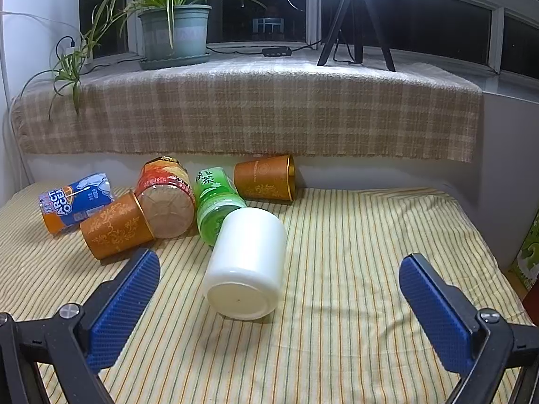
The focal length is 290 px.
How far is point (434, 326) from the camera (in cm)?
7.3
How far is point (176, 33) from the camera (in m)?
0.473
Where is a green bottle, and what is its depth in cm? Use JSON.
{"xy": [216, 193], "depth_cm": 34.7}
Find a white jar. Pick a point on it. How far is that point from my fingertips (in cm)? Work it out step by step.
Where the fingertips would meet: at (279, 245), depth ~ 12.9 cm
White jar: at (242, 284), depth ~ 22.5 cm
Forward = object depth - fingertip depth = 22.5 - 12.9 = 9.6 cm
Right of the fingertips ~ -3.0 cm
Down from the fingertips ~ 6.2 cm
Distance = sqrt(forward**2 + right**2 + down**2) = sqrt(9.6**2 + (-3.0)**2 + 6.2**2) = 11.8 cm
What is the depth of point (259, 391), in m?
0.183
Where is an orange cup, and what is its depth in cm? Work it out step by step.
Location: (265, 178)
Opposite edges: (264, 158), (264, 199)
Size in the image = 199 - 158 = 41 px
True size ~ 6.1 cm
Depth = focal length * true size / size in the image = 290 * 6.1 / 41 = 43.1 cm
